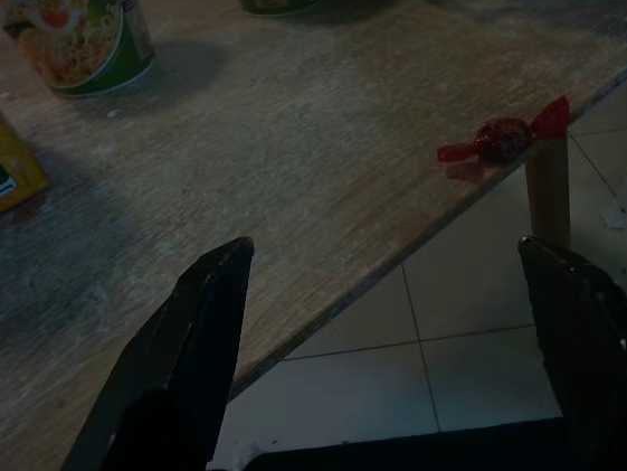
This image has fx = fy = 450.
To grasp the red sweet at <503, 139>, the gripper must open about 3.1 centimetres.
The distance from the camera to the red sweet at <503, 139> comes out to 23.2 centimetres.
